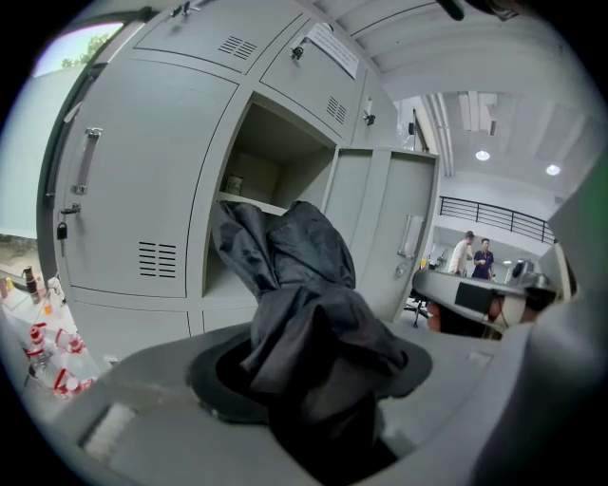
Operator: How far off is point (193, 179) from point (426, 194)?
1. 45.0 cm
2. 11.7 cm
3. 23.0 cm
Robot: 1
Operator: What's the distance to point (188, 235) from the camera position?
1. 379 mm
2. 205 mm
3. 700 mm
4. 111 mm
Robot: 2
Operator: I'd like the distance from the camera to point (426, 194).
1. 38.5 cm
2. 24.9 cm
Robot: 2
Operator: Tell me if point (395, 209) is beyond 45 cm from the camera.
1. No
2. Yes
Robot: 1
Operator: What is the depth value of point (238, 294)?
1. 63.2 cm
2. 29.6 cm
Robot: 2
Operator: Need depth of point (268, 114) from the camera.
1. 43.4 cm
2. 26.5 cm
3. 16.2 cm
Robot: 2
